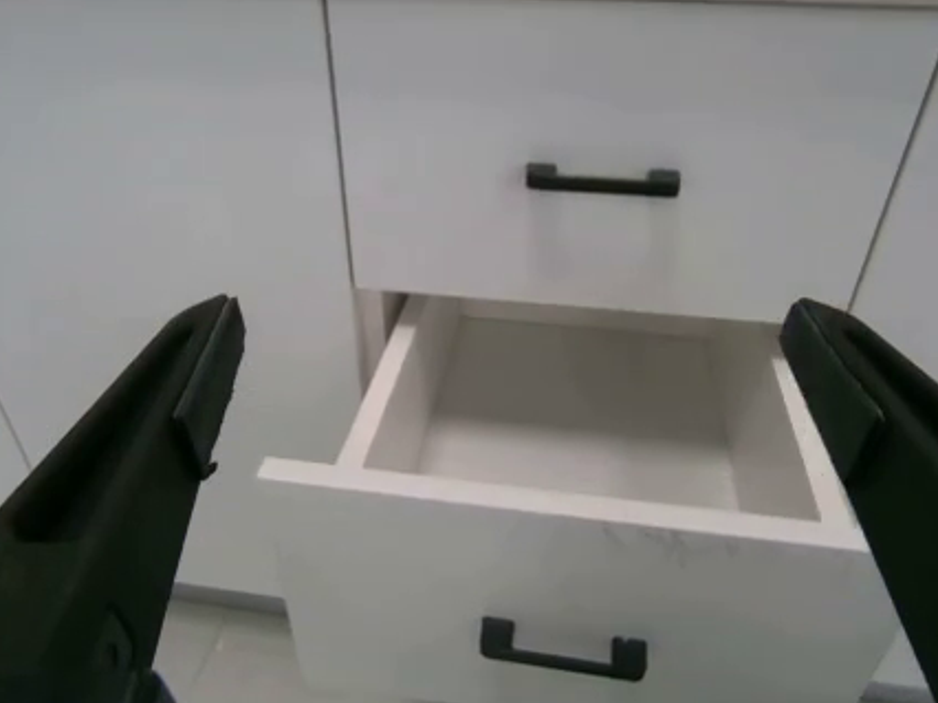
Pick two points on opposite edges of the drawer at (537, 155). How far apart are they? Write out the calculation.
Physical size ≈ 37.0 cm
Edge pixels: (341, 149), (896, 167)
Apparent size = √((896 − 341)² + (167 − 149)²) = 555 px
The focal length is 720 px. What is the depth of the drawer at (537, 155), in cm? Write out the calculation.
Distance = focal length × physical size ÷ apparent size = 720 × 37.0 ÷ 555 = 48.0 cm
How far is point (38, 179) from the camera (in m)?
0.559
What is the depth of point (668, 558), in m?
0.395
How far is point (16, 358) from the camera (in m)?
0.674
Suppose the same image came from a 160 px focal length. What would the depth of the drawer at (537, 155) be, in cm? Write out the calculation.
Distance = focal length × physical size ÷ apparent size = 160 × 37.0 ÷ 555 = 10.7 cm
